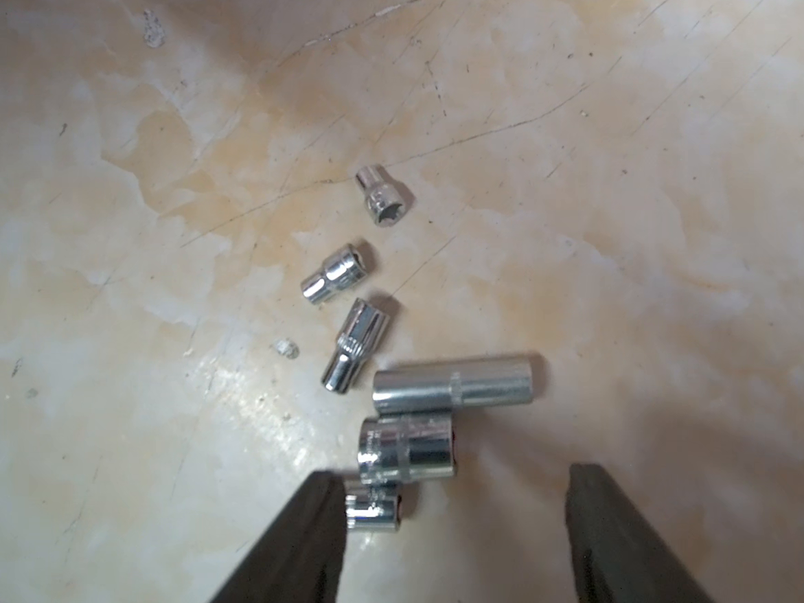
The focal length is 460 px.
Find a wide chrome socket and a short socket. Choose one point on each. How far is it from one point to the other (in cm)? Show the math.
Wide chrome socket: pixel (407, 444), depth ≈ 12.5 cm
Short socket: pixel (343, 270), depth ≈ 14.2 cm
Gap across the image ≈ 4.8 cm
Depth gap = 14.2 − 12.5 = 1.7 cm
Distance = √(gap across the image² + depth gap²) = √(4.8² + 1.7²) = 5.1 cm
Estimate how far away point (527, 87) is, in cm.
16.1
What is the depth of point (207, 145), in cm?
16.5
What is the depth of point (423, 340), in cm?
14.5
